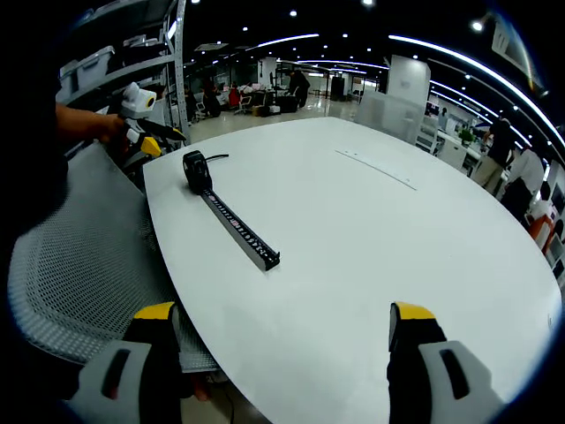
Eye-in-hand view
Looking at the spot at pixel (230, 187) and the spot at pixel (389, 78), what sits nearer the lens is the spot at pixel (230, 187).
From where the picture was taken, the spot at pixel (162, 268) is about 263 millimetres away.
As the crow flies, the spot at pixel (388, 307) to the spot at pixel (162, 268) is 357 millimetres.
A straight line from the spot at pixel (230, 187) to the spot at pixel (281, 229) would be 173 millimetres long.
